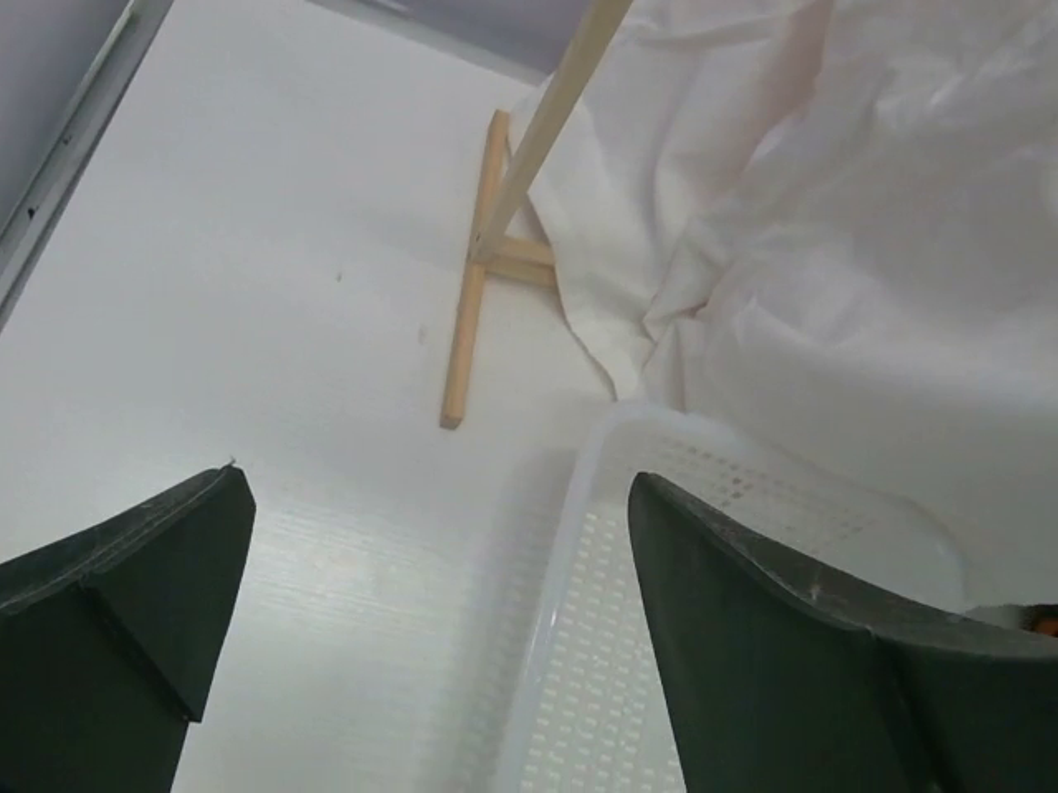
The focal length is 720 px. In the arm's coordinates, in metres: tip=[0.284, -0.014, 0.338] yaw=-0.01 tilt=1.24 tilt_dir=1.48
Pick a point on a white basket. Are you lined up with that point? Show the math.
White basket: pixel (587, 742)
Spot straight below the gripper: (334, 602)
Error right in the picture ≈ 0.169 m
Error up in the picture ≈ -0.084 m
Picture right, in the arm's axes = (cos(yaw), sin(yaw)) = (cos(-0.01), sin(-0.01)) = (1.000, -0.010)
Picture up, in the arm's axes = (-sin(yaw), cos(yaw)) = (0.010, 1.000)
Move = error right · picture right + error up · picture up = 0.169 · (1.000, -0.010) + (-0.084) · (0.010, 1.000) = (0.168, -0.086) m
New position = tip + move = (0.284, -0.014) + (0.168, -0.086) = (0.452, -0.100) m
Length of the move = √(0.168² + (-0.086)²) = 0.189 m
Lined up (within 0.02 m)? 0.189 ≥ 0.02, so no
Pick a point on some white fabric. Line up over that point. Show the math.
White fabric: pixel (842, 189)
Spot straight below the gripper: (334, 602)
Error right in the picture ≈ 0.234 m
Error up in the picture ≈ 0.197 m
Picture right, in the arm's axes = (cos(yaw), sin(yaw)) = (cos(-0.01), sin(-0.01)) = (1.000, -0.010)
Picture up, in the arm's axes = (-sin(yaw), cos(yaw)) = (0.010, 1.000)
Move = error right · picture right + error up · picture up = 0.234 · (1.000, -0.010) + 0.197 · (0.010, 1.000) = (0.236, 0.195) m
New position = tip + move = (0.284, -0.014) + (0.236, 0.195) = (0.520, 0.181) m
Length of the move = √(0.236² + 0.195²) = 0.306 m
Lined up already (within 0.02 m)? 0.306 ≥ 0.02, so no
